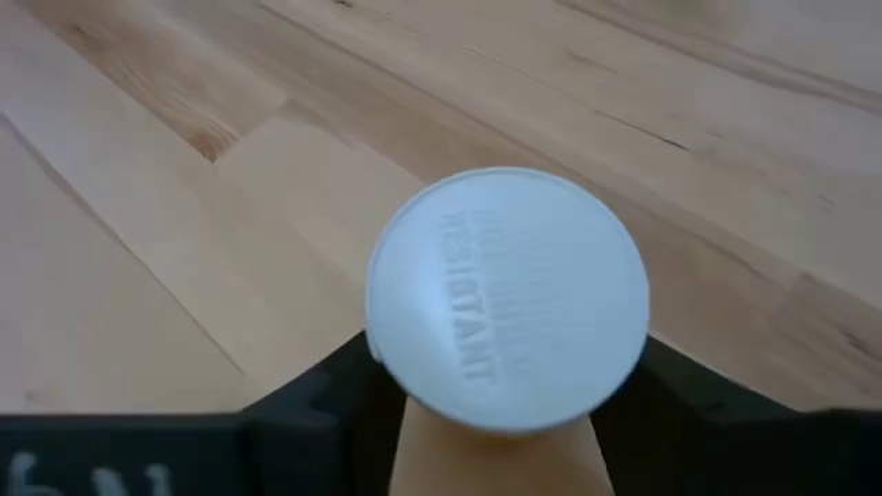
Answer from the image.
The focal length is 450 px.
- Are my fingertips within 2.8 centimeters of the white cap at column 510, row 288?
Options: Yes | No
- No
